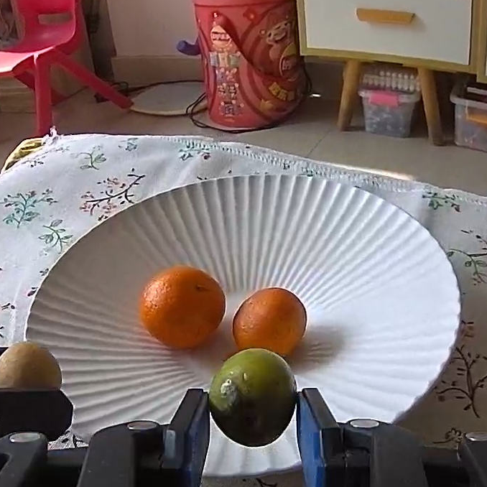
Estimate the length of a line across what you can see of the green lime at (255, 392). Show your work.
Physical span ≈ 2.6 cm
Opposite edges: (226, 436), (281, 356)
Span in pixels = √((281 - 226)² + (436 - 356)²) = 97 px
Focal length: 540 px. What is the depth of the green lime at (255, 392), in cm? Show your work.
Distance = focal length × physical span / span in pixels = 540 × 2.6 / 97 = 14.5 cm
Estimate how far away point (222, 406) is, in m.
0.14
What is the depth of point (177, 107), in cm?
139.5
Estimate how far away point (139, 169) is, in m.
0.41
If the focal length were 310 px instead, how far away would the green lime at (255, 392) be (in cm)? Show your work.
Distance = focal length × physical span / span in pixels = 310 × 2.6 / 97 = 8.3 cm
